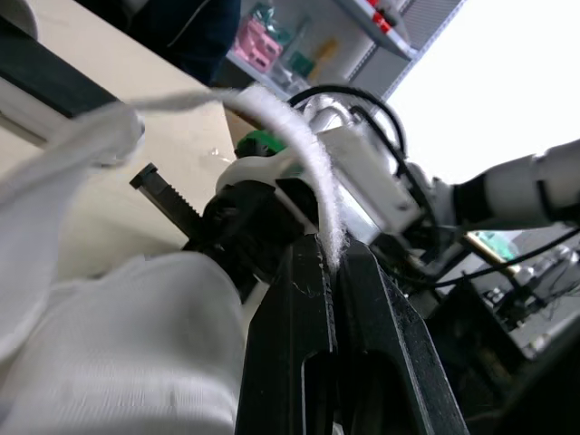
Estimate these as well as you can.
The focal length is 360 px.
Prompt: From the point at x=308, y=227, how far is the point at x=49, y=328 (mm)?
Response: Looks like 100mm.

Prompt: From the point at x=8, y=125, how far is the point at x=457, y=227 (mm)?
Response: Looks like 366mm.

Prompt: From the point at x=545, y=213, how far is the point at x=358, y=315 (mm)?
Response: Looks like 300mm.

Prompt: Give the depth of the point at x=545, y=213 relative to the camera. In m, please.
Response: That's 0.289m.

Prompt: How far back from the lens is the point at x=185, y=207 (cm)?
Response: Close to 17.2cm.

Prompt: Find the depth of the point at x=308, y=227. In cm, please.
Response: 15.7cm or so.

